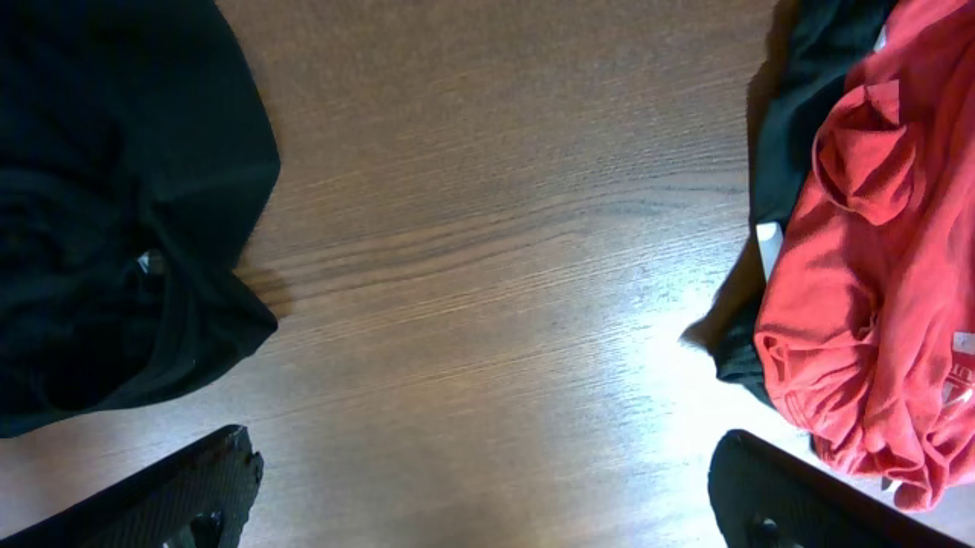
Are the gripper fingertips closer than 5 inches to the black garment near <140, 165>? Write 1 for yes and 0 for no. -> 0
